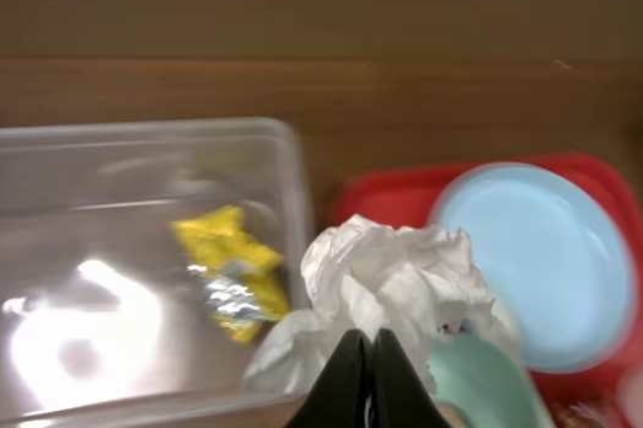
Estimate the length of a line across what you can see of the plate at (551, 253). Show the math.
Actual span ≈ 19.6 cm
Edges: (487, 166), (609, 354)
Apparent span = √((609 − 487)² + (354 − 166)²) = 224 px
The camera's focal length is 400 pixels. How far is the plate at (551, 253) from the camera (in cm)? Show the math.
Depth = focal length × actual span / apparent span = 400 × 19.6 / 224 = 35.0 cm
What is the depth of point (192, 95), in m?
0.401
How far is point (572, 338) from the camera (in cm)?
34.3
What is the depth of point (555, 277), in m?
0.365
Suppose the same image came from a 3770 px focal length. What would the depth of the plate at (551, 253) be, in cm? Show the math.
Depth = focal length × actual span / apparent span = 3770 × 19.6 / 224 = 329.9 cm
